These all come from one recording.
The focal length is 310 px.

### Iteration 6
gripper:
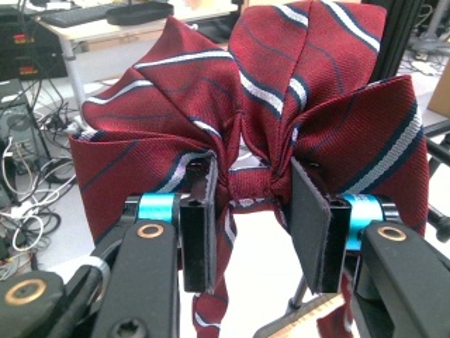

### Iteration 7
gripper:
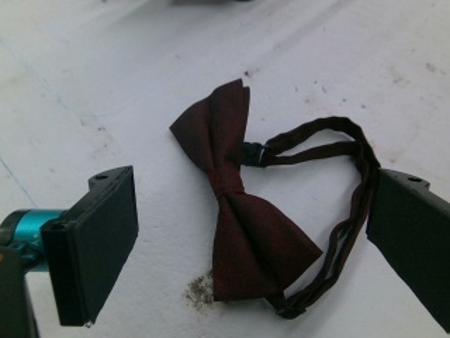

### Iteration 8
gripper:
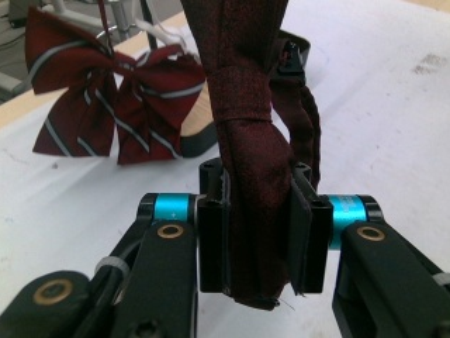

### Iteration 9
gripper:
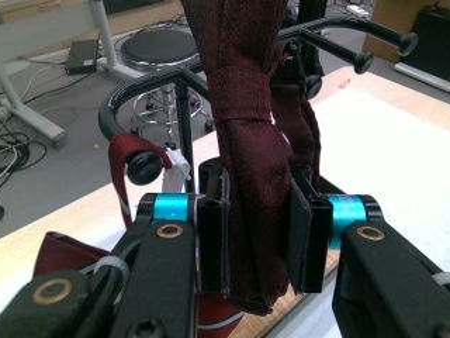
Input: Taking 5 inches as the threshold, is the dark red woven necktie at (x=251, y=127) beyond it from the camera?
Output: no
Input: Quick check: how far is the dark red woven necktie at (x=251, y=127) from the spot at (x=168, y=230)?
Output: approx. 1.4 inches
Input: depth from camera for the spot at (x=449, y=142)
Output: approx. 16.1 inches
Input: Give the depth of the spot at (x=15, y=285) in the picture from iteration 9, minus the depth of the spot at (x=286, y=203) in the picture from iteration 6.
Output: 6.9 inches
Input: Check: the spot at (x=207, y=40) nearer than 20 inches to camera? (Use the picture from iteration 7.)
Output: yes
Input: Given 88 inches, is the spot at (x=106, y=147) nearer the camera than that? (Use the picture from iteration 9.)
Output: yes
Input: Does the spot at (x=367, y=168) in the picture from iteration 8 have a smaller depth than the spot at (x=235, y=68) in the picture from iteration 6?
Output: no
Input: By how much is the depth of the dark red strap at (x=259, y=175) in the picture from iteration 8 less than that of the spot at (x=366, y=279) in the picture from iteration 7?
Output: 3.3 inches
